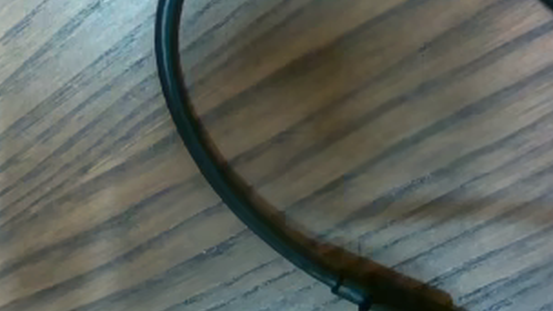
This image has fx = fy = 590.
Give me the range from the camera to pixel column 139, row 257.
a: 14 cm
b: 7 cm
a: 14 cm
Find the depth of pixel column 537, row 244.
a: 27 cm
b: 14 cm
b: 14 cm
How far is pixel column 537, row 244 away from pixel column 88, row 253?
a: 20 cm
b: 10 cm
b: 10 cm
